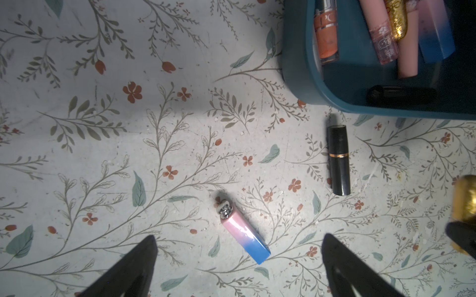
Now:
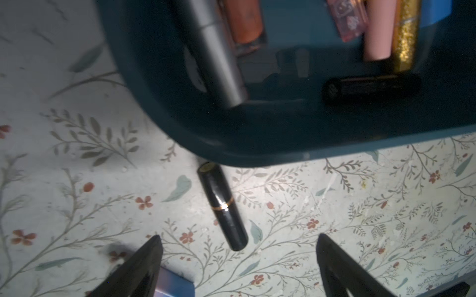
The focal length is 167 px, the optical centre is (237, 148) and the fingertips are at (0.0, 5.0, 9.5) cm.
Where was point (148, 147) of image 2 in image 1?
[259, 120]
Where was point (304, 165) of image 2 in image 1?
[355, 152]
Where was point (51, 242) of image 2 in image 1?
[184, 180]
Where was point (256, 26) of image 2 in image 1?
[333, 48]
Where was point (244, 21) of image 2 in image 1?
[326, 45]
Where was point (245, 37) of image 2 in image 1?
[325, 53]
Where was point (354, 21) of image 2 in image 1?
[390, 52]
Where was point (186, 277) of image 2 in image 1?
[260, 233]
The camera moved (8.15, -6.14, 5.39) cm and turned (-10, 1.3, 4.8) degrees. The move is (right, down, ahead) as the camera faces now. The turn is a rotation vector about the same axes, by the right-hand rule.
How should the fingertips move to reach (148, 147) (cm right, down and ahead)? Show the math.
In image 1: (259, 120)
Lens distortion: small
With the camera's turn undone = (259, 120) rotated by (10, -1.3, -4.8) degrees = (252, 87)
Parallax in x = 252 - 148 = 104 px
Pixels from centre = 252 - 237 = 15 px
Depth = (focal length × move right - pixels from centre × move ahead) / parallax = (167 × 8.15 - 15 × 5.39) / 104 = (1361.05 - 80.85) / 104 = 1280.2 / 104 = 12.3 cm
Right of the camera = (x - centre x) × depth / focal length = (148 - 237) × 12.3 / 167 = -6.6 cm
Down from the camera = (y - centre y) × depth / focal length = (147 - 148) × 12.3 / 167 = -0.1 cm
Offset = (right, down, depth) - fingertips = (-6.6, -0.1, 12.3) - (0.0, 5.0, 9.5) = (-6.6, -5.1, 2.8) cm
Between the fingers? no
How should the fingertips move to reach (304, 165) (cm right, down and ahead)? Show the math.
In image 1: (355, 152)
Lens distortion: small
With the camera's turn undone = (355, 152) rotated by (10, -1.3, -4.8) degrees = (350, 113)
Parallax in y = 113 - 165 = -52 px
Pixels from centre = 113 - 148 = -35 px
Depth = (focal length × move down - pixels from centre × move ahead) / parallax = (167 × (-6.14) - (-35) × 5.39) / (-52) = (-1025.38 - (-188.65)) / (-52) = -836.73 / (-52) = 16.1 cm
Right of the camera = (x - centre x) × depth / focal length = (304 - 237) × 16.1 / 167 = 6.5 cm
Down from the camera = (y - centre y) × depth / focal length = (165 - 148) × 16.1 / 167 = 1.6 cm
Offset = (right, down, depth) - fingertips = (6.5, 1.6, 16.1) - (0.0, 5.0, 9.5) = (6.5, -3.4, 6.6) cm
Between the fingers? no
